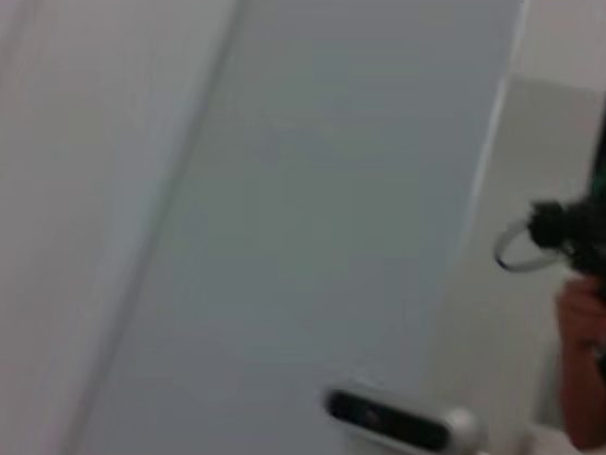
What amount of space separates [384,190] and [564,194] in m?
1.219

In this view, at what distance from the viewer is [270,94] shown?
826 millimetres

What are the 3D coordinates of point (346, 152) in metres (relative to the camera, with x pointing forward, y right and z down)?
(0.803, 0.053, -0.090)

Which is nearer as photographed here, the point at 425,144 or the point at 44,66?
the point at 44,66

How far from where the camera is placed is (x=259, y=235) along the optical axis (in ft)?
2.594

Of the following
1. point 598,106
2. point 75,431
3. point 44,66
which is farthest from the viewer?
point 598,106

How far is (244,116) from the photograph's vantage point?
823 millimetres

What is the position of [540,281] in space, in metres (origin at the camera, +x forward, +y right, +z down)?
(1.806, 0.641, 0.145)

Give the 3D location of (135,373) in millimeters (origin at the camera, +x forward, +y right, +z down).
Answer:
(762, -191, 166)

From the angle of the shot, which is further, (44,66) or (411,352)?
(411,352)

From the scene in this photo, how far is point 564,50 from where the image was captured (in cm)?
183.5

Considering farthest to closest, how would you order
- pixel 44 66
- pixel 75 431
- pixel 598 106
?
pixel 598 106 → pixel 75 431 → pixel 44 66

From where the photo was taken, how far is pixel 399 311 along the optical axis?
758mm

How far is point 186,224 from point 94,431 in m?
0.255

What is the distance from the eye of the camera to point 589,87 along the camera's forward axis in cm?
182.0

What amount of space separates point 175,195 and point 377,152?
24.8 cm

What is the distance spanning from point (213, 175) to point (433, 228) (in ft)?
0.887

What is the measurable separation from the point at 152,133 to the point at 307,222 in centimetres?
20.3

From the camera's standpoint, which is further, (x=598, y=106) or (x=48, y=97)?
(x=598, y=106)

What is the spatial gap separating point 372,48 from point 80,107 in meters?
0.381

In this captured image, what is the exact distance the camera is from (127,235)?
29.47 inches

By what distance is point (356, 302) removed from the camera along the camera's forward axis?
764 mm

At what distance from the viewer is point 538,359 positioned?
1773mm
